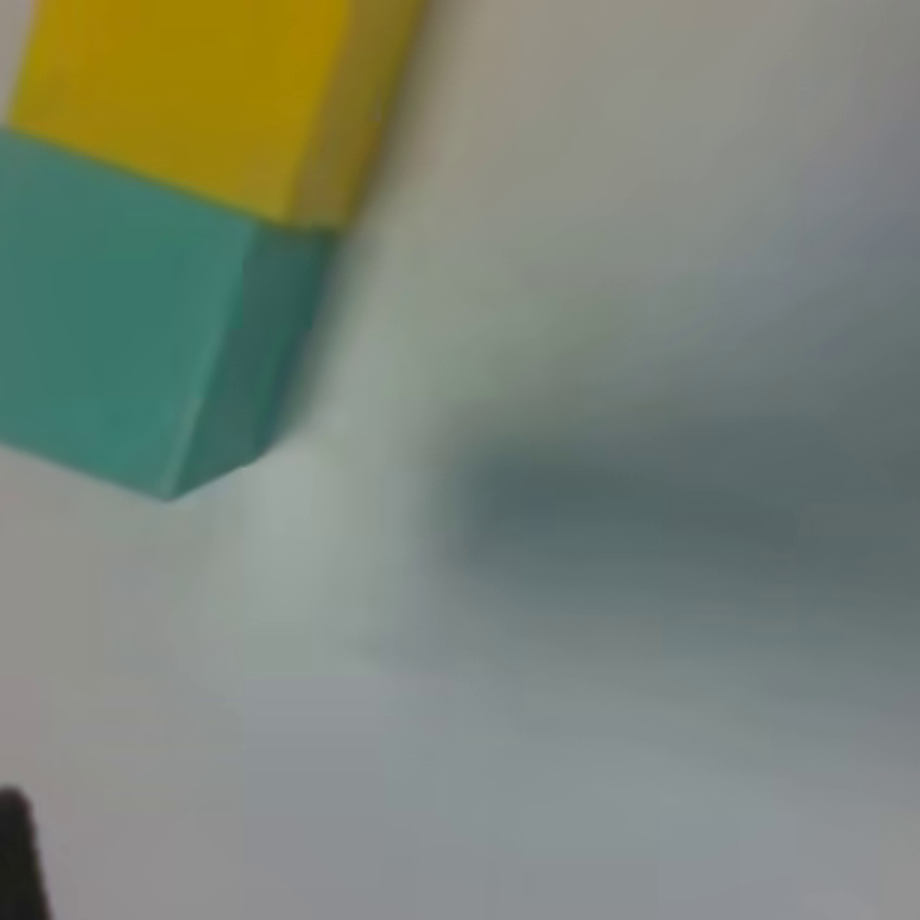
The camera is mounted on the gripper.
Say whether the teal block at (122, 319) is less than 14 cm from the pincer tips.
(1) Yes (2) No
=> (1)
Operator question: is the yellow block at (239, 92) to the gripper's left in this view?
(1) No (2) Yes
=> (2)
How much more must the gripper move forward for its fingers to be level with the yellow block at (239, 92)?
(1) 17 cm (2) 2 cm (3) 9 cm (4) 4 cm
=> (3)
